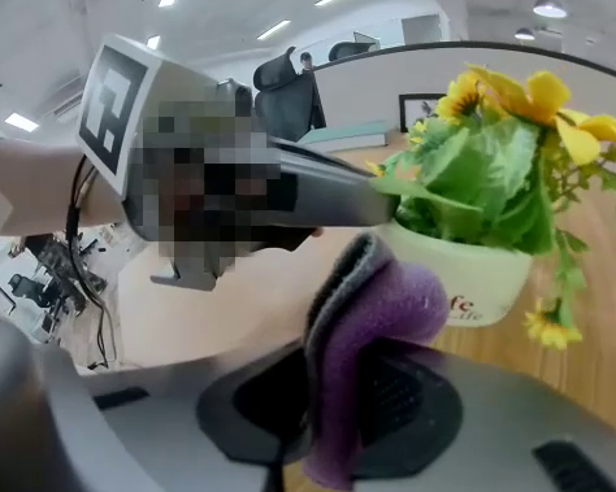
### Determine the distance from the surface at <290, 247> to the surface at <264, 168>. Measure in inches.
3.4 in

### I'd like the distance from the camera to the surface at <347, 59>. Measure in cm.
45.1 cm

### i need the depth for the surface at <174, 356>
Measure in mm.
184 mm

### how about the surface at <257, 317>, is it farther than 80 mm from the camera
Yep

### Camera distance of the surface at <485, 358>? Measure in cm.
9.8 cm

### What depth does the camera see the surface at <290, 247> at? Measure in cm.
15.6 cm

